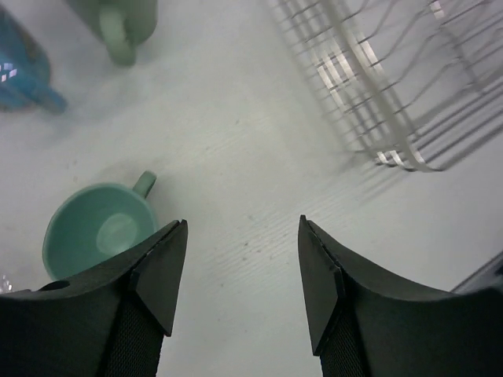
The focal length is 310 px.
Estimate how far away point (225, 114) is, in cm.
33.6
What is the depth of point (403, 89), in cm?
38.3
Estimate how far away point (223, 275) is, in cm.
32.9
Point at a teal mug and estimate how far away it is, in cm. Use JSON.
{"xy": [105, 219], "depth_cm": 30.2}
